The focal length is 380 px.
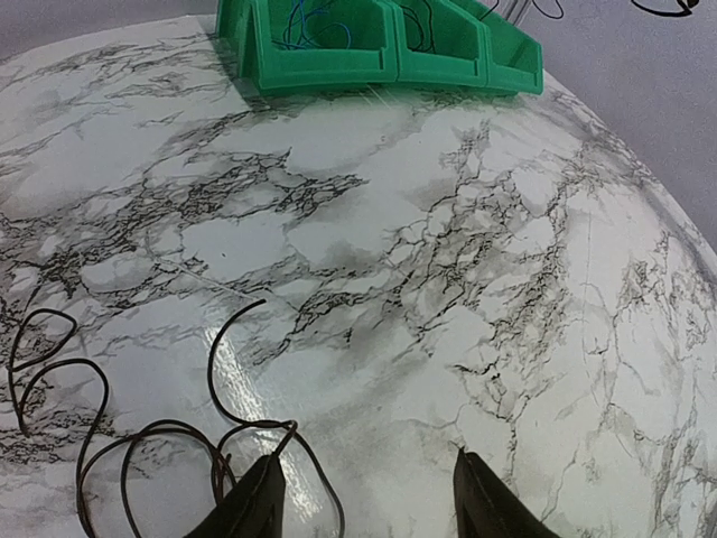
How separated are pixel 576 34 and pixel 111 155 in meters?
0.775

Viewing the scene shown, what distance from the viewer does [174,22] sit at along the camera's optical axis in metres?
0.315

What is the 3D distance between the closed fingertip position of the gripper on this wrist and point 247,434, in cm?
7.3

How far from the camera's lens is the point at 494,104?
393 millimetres

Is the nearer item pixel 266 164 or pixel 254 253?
pixel 254 253

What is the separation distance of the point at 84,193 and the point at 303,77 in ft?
0.560

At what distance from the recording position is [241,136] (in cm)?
23.9

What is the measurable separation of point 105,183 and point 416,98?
0.927 feet

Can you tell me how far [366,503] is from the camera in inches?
5.58

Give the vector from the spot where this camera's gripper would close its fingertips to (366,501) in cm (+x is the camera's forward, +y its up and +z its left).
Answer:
(4.9, -4.3, 0.0)

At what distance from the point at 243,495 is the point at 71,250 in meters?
0.169

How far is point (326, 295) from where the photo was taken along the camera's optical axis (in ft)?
0.632

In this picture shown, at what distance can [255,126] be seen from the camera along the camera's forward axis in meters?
0.249

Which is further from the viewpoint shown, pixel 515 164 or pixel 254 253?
pixel 515 164

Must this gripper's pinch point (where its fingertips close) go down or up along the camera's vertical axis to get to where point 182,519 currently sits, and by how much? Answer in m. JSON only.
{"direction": "down", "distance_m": 0.043}

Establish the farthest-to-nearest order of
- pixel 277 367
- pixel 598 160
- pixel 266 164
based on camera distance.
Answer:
pixel 598 160
pixel 266 164
pixel 277 367

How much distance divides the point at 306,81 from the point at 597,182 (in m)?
0.341

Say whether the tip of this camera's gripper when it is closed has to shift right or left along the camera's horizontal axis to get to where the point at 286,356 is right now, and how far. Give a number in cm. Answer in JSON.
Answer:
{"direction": "left", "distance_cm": 3.7}

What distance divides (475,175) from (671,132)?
1.635 feet

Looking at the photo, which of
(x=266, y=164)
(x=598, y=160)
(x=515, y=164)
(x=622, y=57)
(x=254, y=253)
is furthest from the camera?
(x=622, y=57)

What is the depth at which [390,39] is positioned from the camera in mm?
274

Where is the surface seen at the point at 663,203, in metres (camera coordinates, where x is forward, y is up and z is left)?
(0.443, 0.111, -0.451)

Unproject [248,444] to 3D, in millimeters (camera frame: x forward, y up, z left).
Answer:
(142, -70, 49)

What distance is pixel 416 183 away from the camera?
0.865 ft

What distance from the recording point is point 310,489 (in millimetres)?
139

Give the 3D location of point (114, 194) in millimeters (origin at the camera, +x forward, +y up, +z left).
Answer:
(185, 48, 147)

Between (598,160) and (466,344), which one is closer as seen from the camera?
(466,344)
